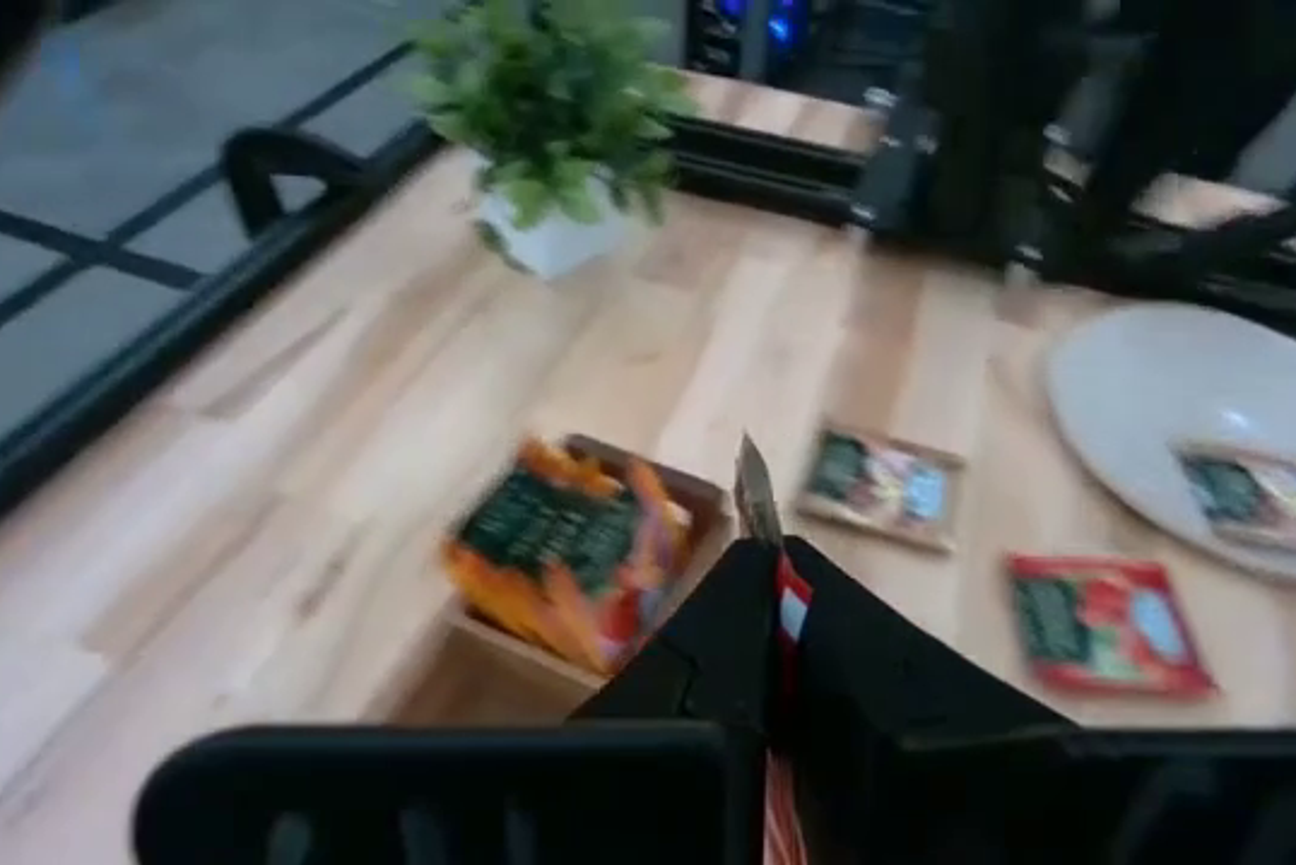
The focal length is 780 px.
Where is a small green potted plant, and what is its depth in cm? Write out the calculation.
Location: (548, 109)
Edges: (480, 155), (668, 68)
Span in the image = sqrt((668 - 480)^2 + (155 - 68)^2) = 207 px
Physical span ≈ 11.1 cm
Distance = focal length * physical span / span in the image = 780 * 11.1 / 207 = 41.8 cm
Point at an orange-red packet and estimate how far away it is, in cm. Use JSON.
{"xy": [557, 536], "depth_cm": 27.3}
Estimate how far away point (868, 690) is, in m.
0.07
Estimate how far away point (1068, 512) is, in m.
0.38
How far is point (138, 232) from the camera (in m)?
1.87
